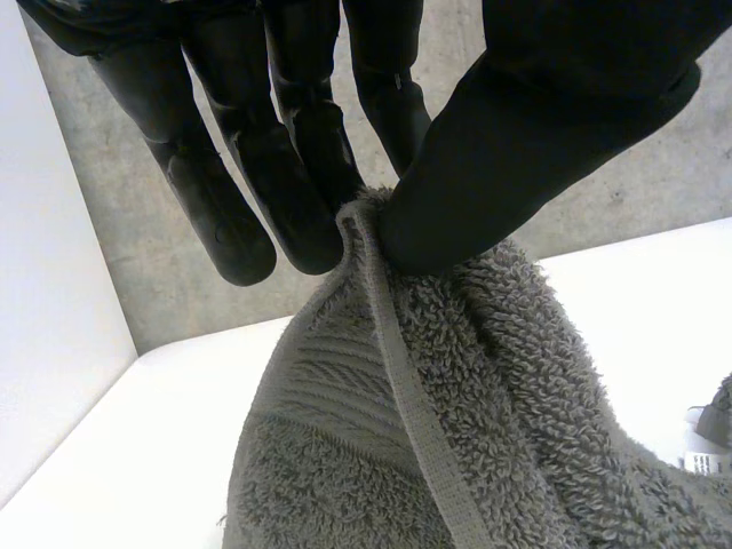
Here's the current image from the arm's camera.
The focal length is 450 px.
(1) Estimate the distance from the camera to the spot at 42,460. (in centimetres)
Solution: 41.9 cm
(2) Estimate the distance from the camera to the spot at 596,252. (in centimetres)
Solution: 69.1 cm
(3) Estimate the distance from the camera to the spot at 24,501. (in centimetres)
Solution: 36.1 cm
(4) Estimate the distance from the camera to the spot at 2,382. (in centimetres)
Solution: 39.6 cm
